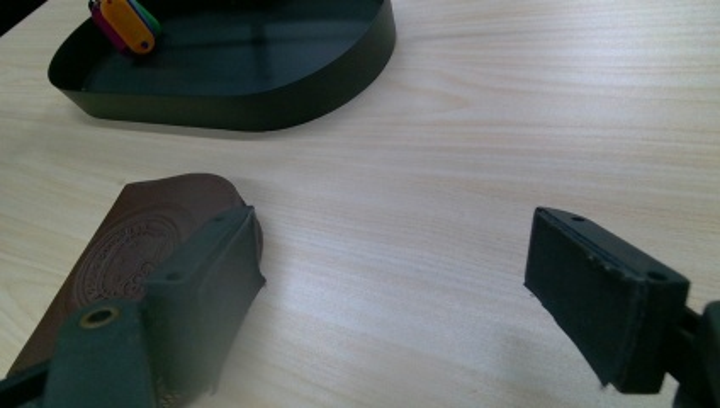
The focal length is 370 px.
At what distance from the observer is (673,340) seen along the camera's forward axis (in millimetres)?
63

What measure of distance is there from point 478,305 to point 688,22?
0.192 m

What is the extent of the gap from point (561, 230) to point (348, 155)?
0.436 feet

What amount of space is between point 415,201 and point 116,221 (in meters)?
0.146

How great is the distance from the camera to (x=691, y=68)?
0.581 ft

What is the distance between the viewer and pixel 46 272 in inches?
8.21

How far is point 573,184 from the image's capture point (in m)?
0.159

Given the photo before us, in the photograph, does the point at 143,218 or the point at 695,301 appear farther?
the point at 143,218

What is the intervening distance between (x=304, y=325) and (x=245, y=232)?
0.075 m

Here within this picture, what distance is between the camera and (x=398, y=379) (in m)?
0.133

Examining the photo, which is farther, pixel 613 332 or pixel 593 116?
pixel 593 116

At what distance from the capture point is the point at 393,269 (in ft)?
0.518

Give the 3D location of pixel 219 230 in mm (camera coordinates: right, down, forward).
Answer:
(-33, 6, 87)

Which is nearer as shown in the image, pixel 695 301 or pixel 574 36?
pixel 695 301

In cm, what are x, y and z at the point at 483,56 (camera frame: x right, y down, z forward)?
(7.3, -8.7, 21.9)

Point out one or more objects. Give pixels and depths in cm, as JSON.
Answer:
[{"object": "brown leather pouch", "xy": [128, 247], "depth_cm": 16.6}]

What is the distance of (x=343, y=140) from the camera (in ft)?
0.682

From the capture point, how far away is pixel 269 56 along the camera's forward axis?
10.76 inches
